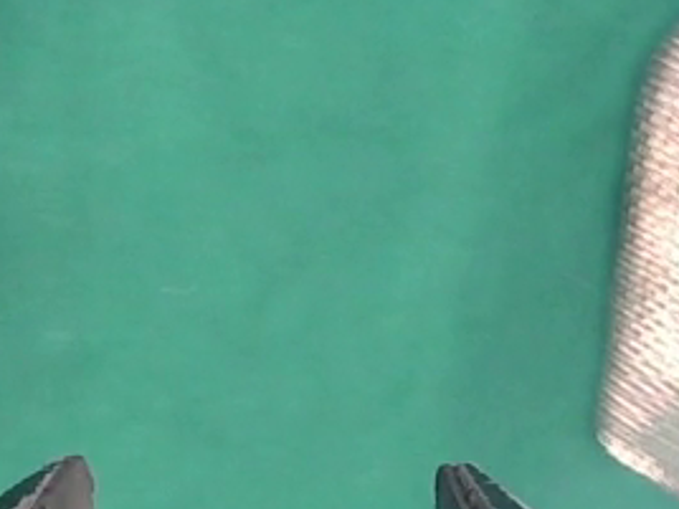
Compute the depth of the surface at (497, 84) in camera coordinates. 0.372 m.
Compute the depth of the surface at (186, 264) in camera coordinates. 0.292 m.
Compute the depth of the surface at (138, 497) in camera coordinates. 0.306 m.
Compute the depth of the surface at (209, 414) in camera coordinates. 0.317 m.
